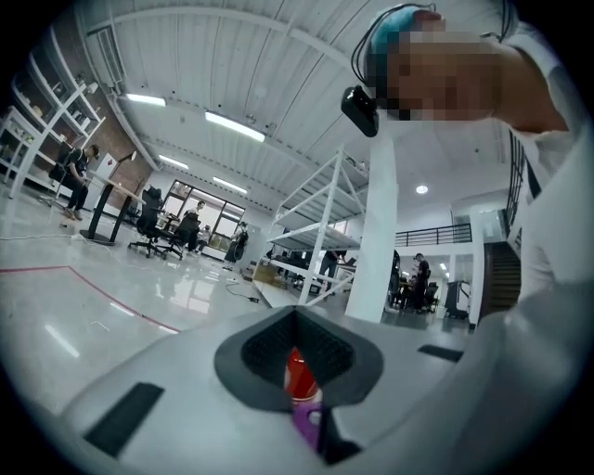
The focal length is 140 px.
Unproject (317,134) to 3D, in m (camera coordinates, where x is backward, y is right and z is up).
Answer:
(-2.123, 0.375, 1.816)

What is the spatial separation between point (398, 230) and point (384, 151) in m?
6.979

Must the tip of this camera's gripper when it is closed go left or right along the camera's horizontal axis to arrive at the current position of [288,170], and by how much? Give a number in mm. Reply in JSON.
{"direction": "left", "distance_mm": 219}

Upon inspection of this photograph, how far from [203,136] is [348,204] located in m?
3.741

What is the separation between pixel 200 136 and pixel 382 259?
4.426 metres

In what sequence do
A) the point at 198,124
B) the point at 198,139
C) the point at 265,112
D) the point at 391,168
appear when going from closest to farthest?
1. the point at 391,168
2. the point at 265,112
3. the point at 198,124
4. the point at 198,139

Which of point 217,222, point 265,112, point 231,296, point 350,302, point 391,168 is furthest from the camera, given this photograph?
point 217,222

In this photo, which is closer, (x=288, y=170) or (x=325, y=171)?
(x=325, y=171)

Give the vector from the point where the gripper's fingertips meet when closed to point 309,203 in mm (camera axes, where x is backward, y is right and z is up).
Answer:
(-1603, 154, 470)

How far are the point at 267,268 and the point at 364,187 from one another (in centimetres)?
211.1

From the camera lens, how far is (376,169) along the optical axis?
4.434 ft

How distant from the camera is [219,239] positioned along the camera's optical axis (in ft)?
15.564

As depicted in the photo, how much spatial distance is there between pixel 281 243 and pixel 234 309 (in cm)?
149.4

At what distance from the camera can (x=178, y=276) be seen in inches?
59.32

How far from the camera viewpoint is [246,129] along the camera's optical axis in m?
1.939

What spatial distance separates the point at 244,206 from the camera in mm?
5113

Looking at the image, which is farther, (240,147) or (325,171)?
(240,147)

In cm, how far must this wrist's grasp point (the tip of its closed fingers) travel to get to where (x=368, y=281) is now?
112.4

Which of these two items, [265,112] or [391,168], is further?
[265,112]

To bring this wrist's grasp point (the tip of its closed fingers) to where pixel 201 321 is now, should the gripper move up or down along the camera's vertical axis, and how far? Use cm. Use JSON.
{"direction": "down", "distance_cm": 55.8}

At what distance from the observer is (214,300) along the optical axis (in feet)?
4.311

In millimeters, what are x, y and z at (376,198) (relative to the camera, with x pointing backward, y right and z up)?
(-1241, 785, 383)

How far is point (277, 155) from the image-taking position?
289.3 centimetres

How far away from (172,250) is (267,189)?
3.192m

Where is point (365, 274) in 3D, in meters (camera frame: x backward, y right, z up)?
(-1.064, 0.565, -0.308)

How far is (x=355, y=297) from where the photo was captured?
3.429 ft

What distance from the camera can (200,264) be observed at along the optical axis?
2.864m
